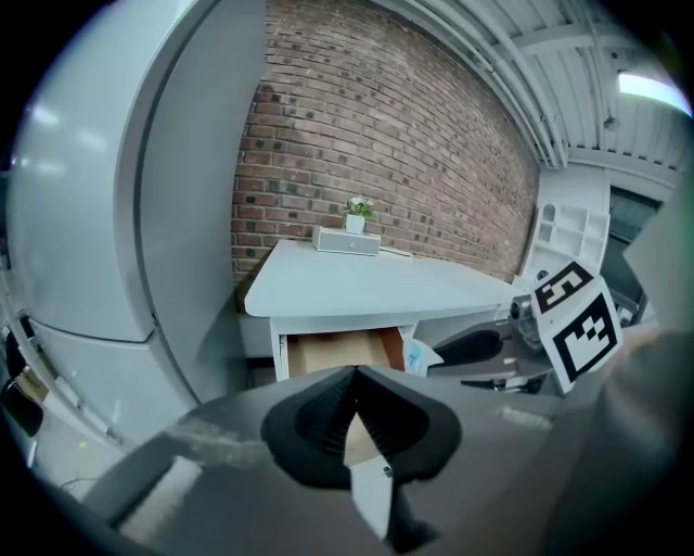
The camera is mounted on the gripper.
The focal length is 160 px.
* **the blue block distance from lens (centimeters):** can't see any blue block
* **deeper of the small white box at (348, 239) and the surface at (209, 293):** small white box at (348, 239)
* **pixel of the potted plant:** (357, 210)
